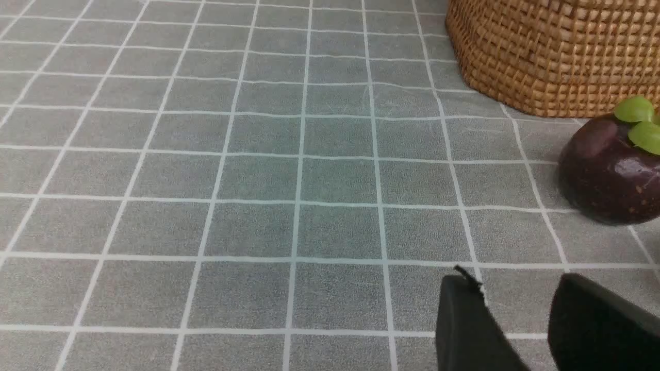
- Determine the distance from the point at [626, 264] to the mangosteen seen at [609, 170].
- 2.1 inches.
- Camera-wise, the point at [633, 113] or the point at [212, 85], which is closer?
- The point at [633, 113].
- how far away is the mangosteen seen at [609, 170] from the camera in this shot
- 9.3 inches.
